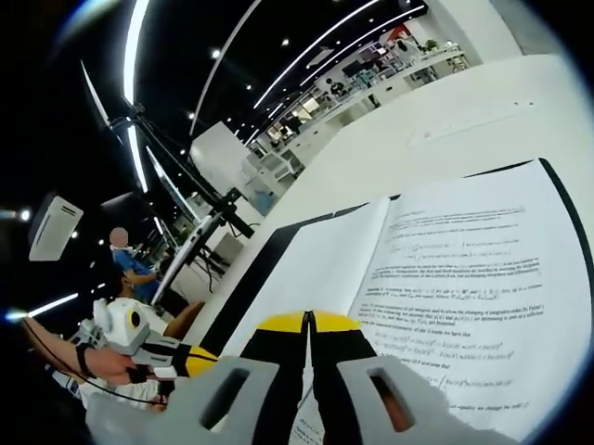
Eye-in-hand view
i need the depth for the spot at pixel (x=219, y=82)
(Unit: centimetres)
290.0 centimetres

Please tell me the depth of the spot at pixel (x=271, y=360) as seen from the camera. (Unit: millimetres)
61 millimetres

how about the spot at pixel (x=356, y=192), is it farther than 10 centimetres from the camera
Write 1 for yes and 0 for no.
1

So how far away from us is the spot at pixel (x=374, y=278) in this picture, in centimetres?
15.1 centimetres

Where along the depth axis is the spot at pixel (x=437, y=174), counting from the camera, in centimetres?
18.7 centimetres

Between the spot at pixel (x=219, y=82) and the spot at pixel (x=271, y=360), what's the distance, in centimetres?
447.8 centimetres

